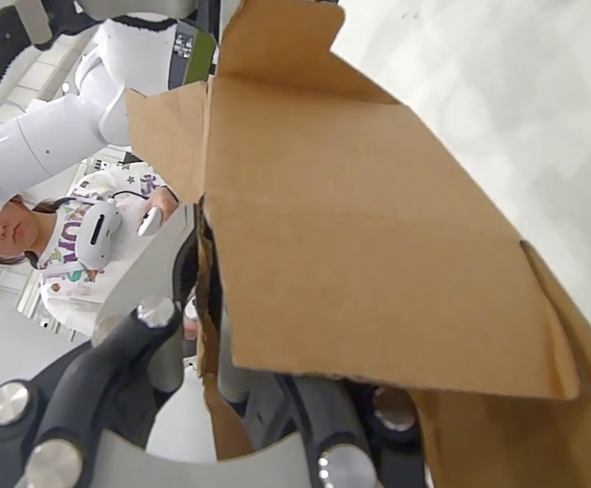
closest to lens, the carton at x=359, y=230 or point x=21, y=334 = the carton at x=359, y=230
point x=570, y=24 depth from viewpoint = 21.8 centimeters
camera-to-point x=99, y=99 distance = 42.3 centimeters
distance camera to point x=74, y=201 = 84.1 centimeters
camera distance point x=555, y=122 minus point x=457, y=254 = 13.1 centimeters
